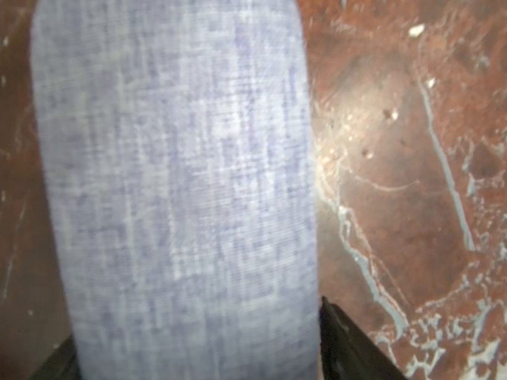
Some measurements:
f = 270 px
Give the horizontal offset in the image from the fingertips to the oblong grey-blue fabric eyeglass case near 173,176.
0.9 centimetres to the left

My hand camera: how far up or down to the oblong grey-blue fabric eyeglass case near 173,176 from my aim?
6.1 centimetres up

